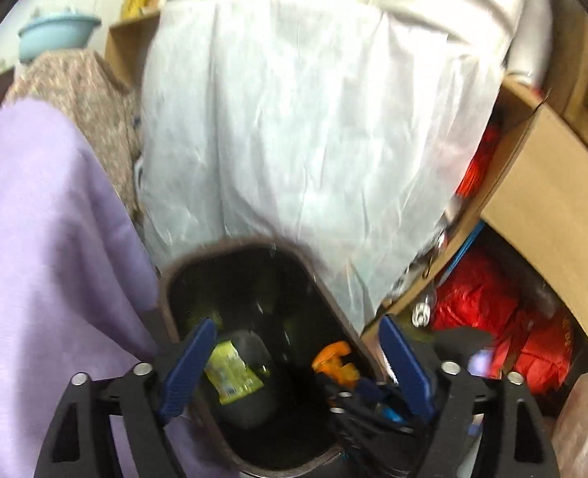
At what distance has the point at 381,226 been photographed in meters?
0.30

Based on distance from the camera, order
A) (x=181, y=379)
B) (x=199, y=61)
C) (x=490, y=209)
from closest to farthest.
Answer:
(x=181, y=379) → (x=490, y=209) → (x=199, y=61)

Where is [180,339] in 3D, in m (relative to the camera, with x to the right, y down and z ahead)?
(-0.123, 0.107, 0.235)

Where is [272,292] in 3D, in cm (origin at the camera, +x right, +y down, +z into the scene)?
(-3.7, 9.1, 42.0)

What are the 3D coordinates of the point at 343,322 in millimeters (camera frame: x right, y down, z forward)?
(62, 105, 300)

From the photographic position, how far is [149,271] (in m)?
0.33

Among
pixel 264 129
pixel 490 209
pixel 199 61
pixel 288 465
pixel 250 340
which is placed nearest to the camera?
pixel 288 465

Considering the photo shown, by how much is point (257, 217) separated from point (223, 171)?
114 mm

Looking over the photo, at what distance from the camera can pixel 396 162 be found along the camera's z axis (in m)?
0.26

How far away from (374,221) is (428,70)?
201mm

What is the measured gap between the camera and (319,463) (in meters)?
0.17

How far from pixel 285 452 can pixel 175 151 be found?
1.918ft

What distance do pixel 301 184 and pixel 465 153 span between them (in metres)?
0.21

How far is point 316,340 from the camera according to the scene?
352 millimetres

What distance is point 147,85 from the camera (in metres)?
0.46

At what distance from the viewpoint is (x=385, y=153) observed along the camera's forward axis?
0.857 ft

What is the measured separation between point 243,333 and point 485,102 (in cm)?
61.6

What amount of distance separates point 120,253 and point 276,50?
14.06 inches

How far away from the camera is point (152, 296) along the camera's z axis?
332mm

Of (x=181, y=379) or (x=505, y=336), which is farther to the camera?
(x=505, y=336)

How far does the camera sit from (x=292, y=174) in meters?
0.33

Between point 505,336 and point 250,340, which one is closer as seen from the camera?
point 505,336

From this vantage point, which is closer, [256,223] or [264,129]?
[264,129]
